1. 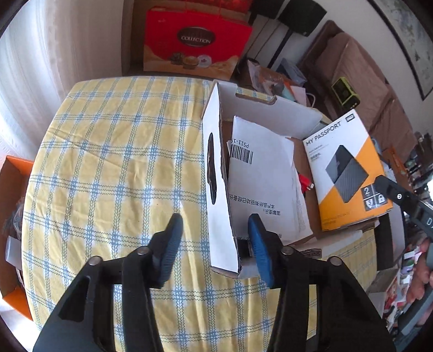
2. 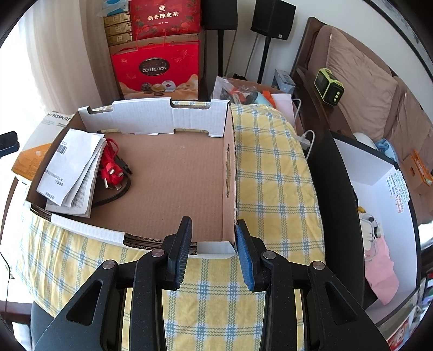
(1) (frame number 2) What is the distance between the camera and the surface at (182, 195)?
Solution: Somewhere near 19.0 cm.
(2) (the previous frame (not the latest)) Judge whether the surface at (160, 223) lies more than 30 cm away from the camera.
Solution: No.
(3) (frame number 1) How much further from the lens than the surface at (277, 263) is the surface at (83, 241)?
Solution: I'd say 4.4 cm.
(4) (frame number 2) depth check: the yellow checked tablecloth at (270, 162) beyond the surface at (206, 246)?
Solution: Yes.
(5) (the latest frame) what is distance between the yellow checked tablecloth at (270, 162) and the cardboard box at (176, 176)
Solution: Roughly 13.2 cm in a straight line.
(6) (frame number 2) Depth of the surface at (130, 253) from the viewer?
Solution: The surface at (130, 253) sits about 14.9 cm away.
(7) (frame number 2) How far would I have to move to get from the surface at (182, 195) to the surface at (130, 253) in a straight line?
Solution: Roughly 9.0 cm in a straight line.
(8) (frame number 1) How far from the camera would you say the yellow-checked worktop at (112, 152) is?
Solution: 15.9 cm, roughly.
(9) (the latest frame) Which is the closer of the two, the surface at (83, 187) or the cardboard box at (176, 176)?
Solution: The surface at (83, 187) is nearer.
